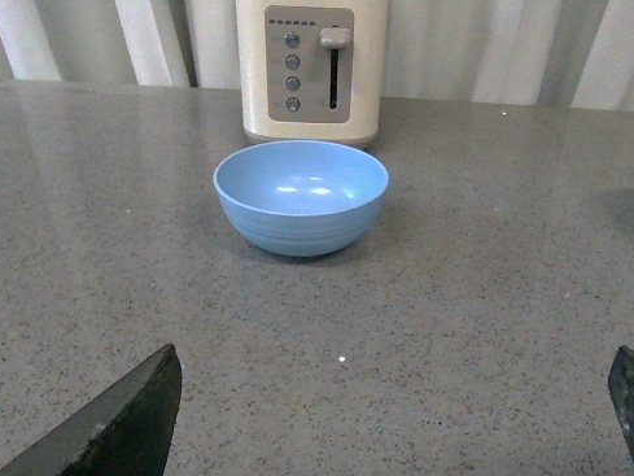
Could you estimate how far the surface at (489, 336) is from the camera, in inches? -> 13.3 inches or so.
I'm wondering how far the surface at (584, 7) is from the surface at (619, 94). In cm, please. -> Straight line: 15.0 centimeters.
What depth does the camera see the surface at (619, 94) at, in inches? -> It's 31.3 inches away.
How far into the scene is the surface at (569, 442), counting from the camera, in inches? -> 10.4 inches from the camera.
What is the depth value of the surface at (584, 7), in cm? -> It's roughly 74.2 centimeters from the lens.
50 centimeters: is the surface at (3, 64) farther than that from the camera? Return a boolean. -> True
